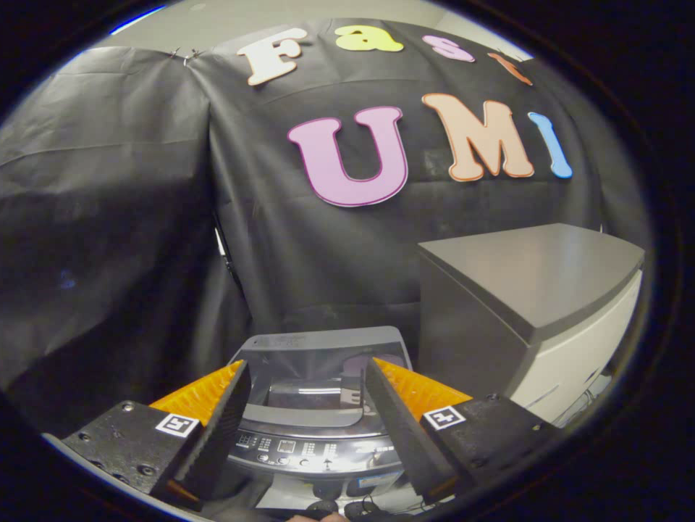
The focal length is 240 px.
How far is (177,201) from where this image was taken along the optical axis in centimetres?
26.7

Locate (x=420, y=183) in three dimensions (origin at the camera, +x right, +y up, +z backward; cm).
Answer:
(9.7, 11.3, -28.0)

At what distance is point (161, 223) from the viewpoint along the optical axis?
254 mm

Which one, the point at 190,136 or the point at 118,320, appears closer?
the point at 118,320

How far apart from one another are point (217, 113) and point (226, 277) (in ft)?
0.959

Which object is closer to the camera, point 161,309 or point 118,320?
point 118,320

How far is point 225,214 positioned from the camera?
1.011 feet

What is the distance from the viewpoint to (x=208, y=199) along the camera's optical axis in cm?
30.6

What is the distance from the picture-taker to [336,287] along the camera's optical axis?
33.6cm

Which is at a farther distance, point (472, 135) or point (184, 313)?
point (184, 313)

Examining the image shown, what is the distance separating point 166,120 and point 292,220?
272mm

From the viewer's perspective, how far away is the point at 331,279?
33.4 cm

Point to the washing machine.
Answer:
[314,428]

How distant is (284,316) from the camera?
0.346 m

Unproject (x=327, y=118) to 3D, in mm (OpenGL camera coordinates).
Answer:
(-17, 211, -254)

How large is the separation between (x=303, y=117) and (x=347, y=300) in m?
0.300

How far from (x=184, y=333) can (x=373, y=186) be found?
0.368 metres

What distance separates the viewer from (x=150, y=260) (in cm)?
25.0
